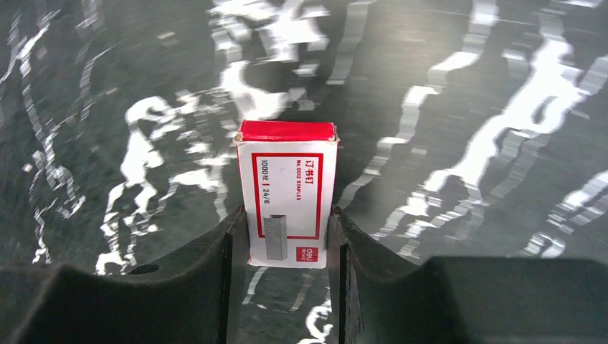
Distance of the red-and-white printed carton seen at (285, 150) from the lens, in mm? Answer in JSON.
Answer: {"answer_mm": 114}
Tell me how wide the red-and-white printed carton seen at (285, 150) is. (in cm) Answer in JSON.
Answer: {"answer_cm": 3.6}
